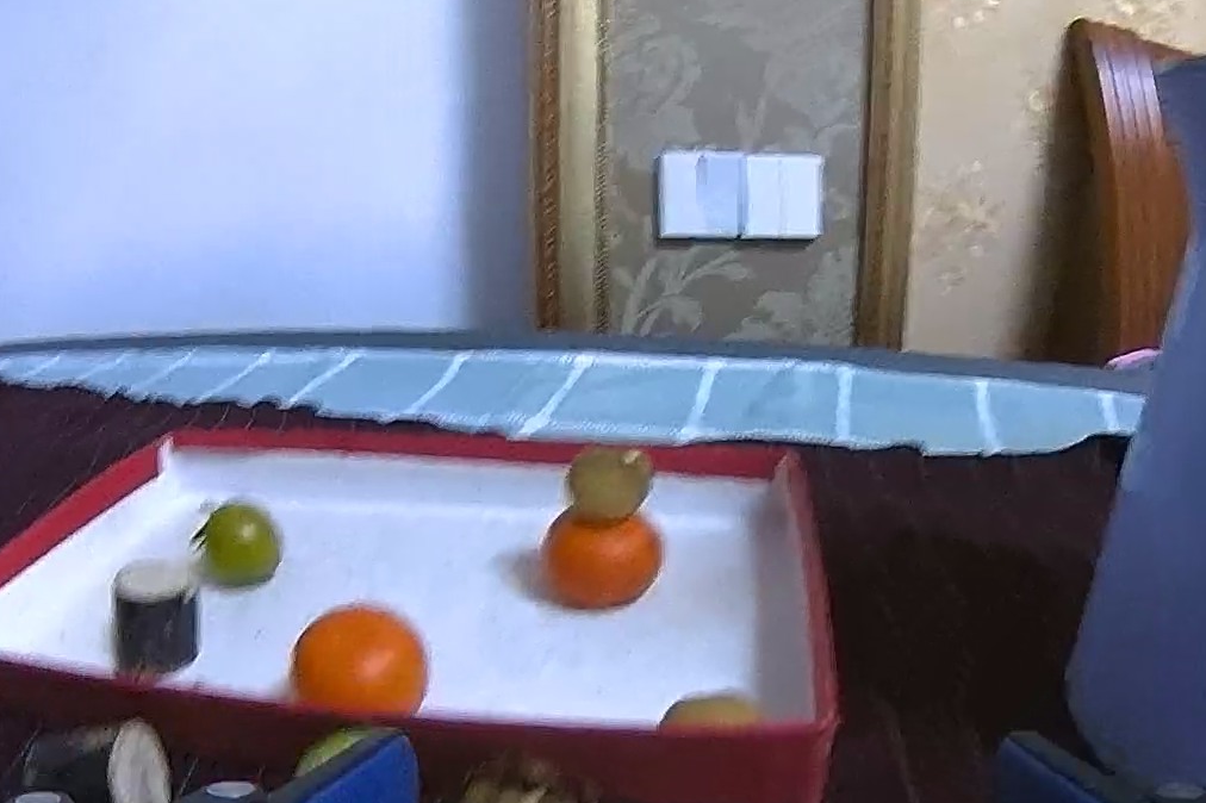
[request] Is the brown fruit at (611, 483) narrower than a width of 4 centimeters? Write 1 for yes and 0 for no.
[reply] 1
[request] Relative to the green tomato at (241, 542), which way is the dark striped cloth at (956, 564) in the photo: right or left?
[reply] right
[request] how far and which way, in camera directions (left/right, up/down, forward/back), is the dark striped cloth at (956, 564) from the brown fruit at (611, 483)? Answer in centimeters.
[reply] right by 13.9, then down by 3.2, then forward by 6.0
